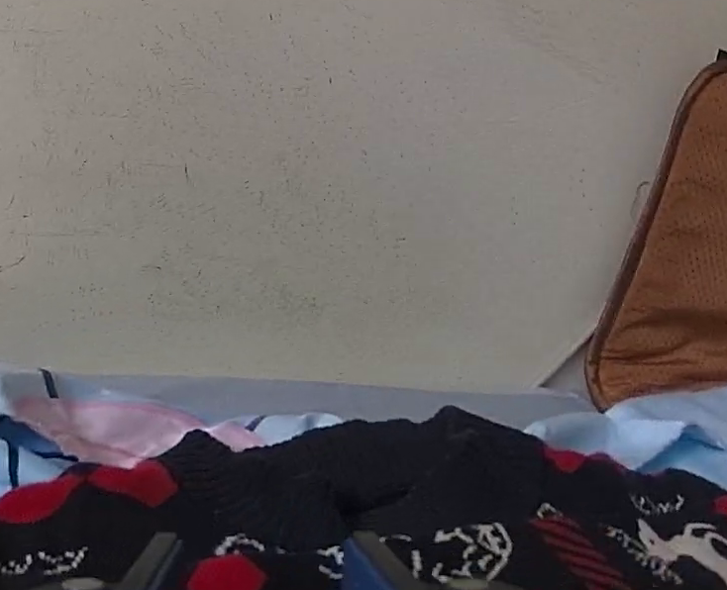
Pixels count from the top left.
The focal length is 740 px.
What's the z-distance of the wall near [257, 146] from the camera? Report lengths in cm. Answer in a sentence.
Along the camera's viewing axis, the wall near [257, 146] is 35.8 centimetres out.
What's the z-distance of the surface at [27, 62] from the camera? Report lengths in cm. Answer in a sentence.
Along the camera's viewing axis, the surface at [27, 62] is 30.0 centimetres out.
What's the z-distance of the surface at [363, 316] from the camera? Report lengths in cm. Answer in a sentence.
Along the camera's viewing axis, the surface at [363, 316] is 41.5 centimetres out.
What's the z-distance of the surface at [27, 38] from the camera? Report lengths in cm. Answer in a sentence.
Along the camera's viewing axis, the surface at [27, 38] is 29.6 centimetres out.
